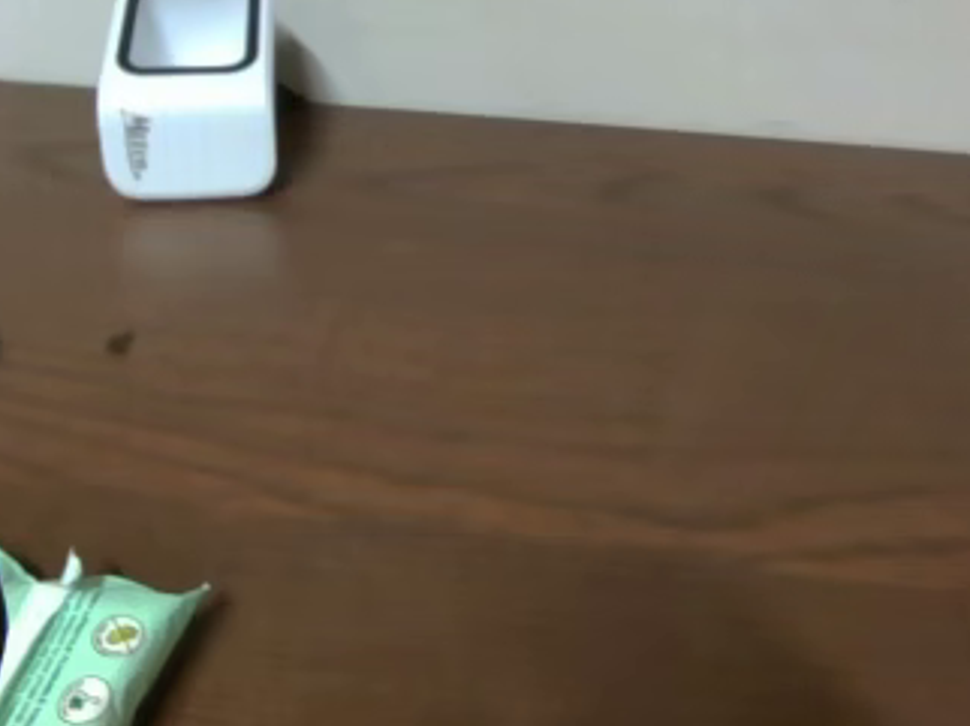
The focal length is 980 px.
Left or right: which way must the jaws travel to line up with the green packet at (94, 628)?
left
Left or right: which way must the jaws travel to line up with the white barcode scanner?
left
Robot self-check: advance 3 inches in gripper direction; still short of the green packet at (94, 628)?
yep
Tell me whether the jaws would still fall short of the white barcode scanner once pushed 30 inches along their axis.
nope
How much up-down offset separates the green packet at (94, 628) from the TCP's approach line in the tool frame, in inches?
down 4.9
